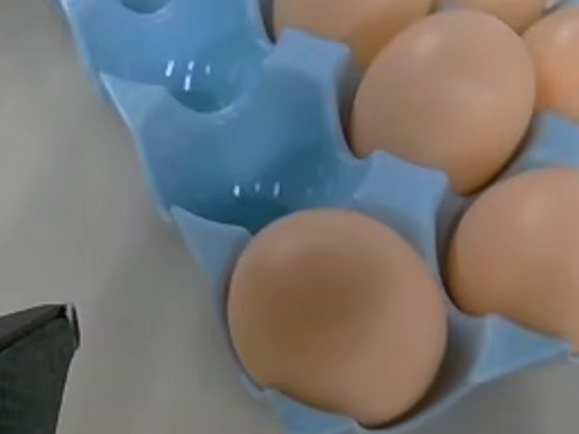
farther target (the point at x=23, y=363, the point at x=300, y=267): the point at x=300, y=267
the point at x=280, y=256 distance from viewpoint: 170 mm
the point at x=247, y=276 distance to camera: 171 mm
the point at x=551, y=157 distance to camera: 209 mm
